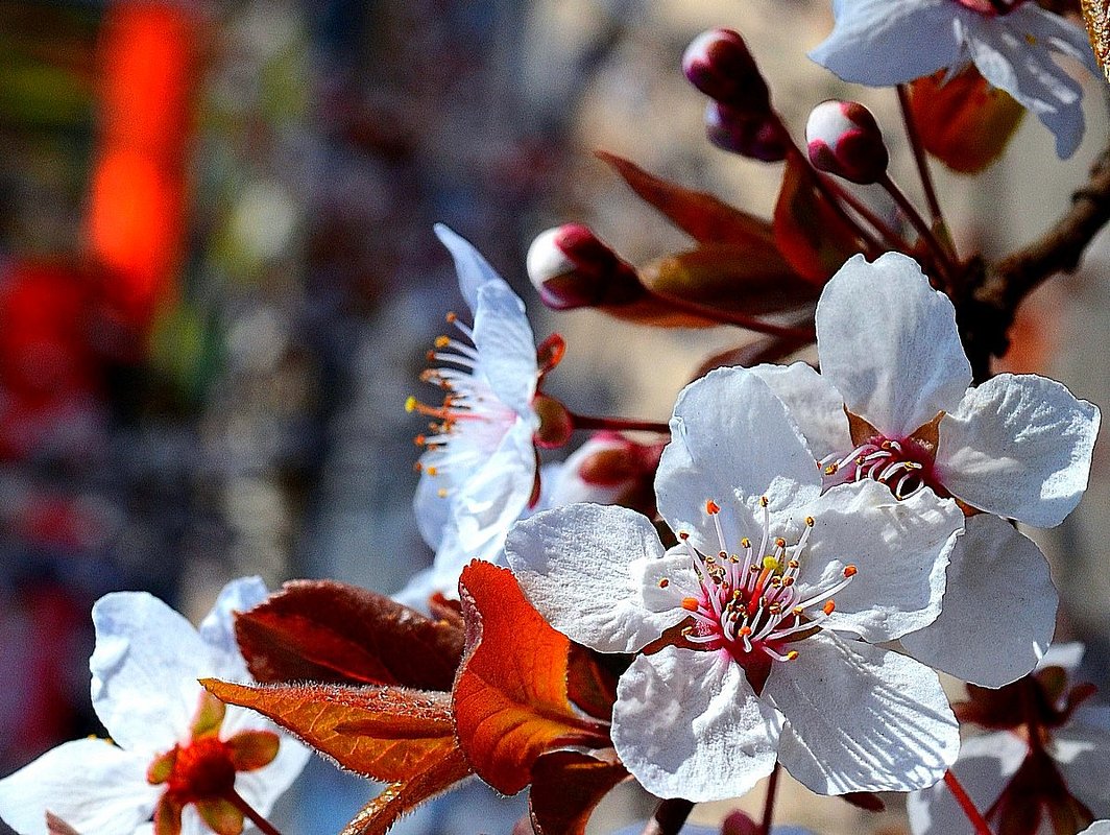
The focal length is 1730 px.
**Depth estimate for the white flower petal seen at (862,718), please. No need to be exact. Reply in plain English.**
The white flower petal seen at (862,718) lies at roughly 84 mm from the camera.

